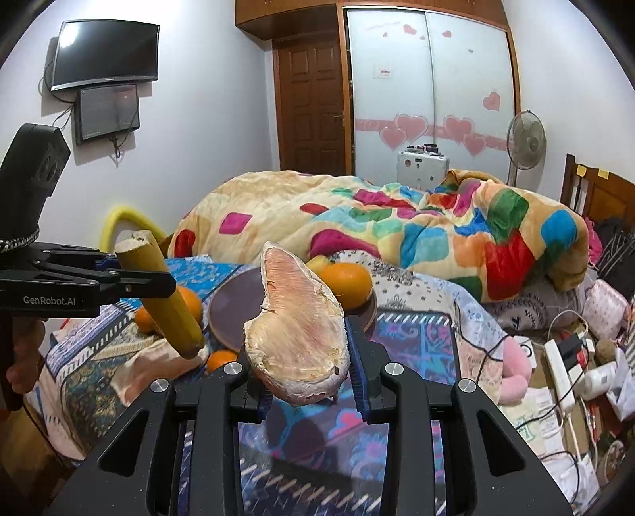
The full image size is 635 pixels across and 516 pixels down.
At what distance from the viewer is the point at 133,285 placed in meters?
0.123

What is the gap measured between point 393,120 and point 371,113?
0.194 meters

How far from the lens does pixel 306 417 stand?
0.558 feet

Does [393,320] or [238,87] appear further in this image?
[238,87]

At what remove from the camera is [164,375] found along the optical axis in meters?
0.191

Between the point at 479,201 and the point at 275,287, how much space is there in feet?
2.474

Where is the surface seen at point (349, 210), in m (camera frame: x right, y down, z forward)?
(0.110, -0.150, 0.678)

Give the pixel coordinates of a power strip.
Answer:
(559,373)

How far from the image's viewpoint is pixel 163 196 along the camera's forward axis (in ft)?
4.426

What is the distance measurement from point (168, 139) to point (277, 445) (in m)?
1.744

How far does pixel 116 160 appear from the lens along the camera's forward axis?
947 millimetres

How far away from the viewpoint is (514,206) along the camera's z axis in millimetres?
450

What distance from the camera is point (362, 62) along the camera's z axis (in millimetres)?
1495

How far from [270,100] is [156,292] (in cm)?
297.3

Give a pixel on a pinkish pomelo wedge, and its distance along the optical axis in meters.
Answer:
(297, 330), 0.095 meters

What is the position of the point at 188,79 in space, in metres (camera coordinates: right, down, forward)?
(-0.892, -1.346, 1.260)

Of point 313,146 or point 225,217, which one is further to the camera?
point 313,146

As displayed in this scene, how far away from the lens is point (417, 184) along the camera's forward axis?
5.041 feet
